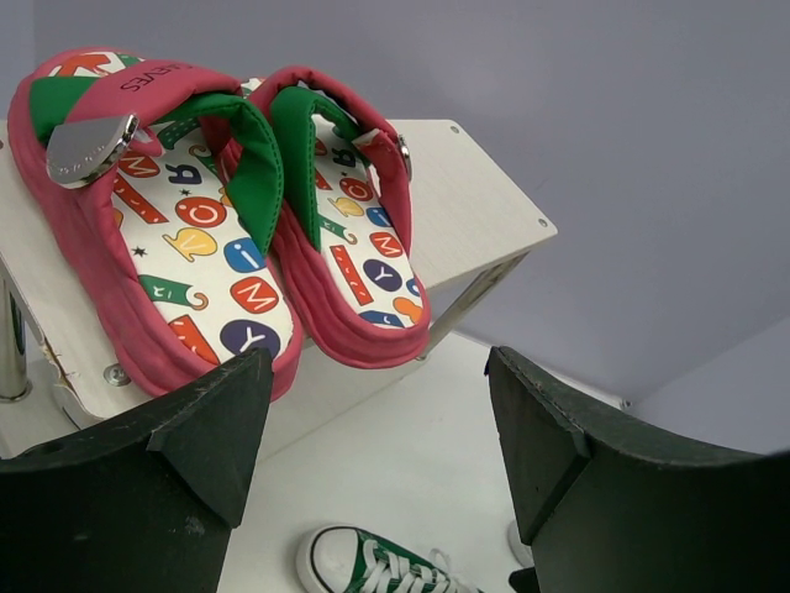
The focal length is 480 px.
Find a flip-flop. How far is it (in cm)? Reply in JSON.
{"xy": [179, 283], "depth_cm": 21.4}
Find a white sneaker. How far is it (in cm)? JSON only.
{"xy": [341, 559], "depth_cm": 50.4}
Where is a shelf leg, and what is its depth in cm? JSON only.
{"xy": [459, 311], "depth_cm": 64.2}
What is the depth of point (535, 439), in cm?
10.4
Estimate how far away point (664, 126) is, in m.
0.60
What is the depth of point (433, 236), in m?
0.41
